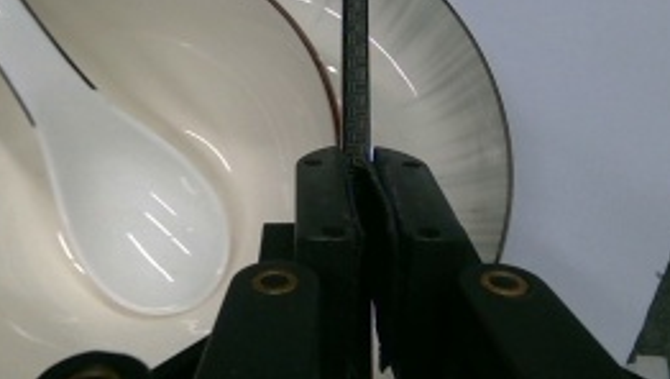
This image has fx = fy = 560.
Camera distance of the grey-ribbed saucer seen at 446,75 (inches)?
7.3
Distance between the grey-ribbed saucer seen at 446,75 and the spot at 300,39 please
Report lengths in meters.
0.082
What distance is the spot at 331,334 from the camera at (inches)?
3.1
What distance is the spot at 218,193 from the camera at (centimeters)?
17.1
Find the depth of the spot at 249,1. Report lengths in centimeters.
13.4
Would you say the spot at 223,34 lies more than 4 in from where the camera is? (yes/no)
Yes.
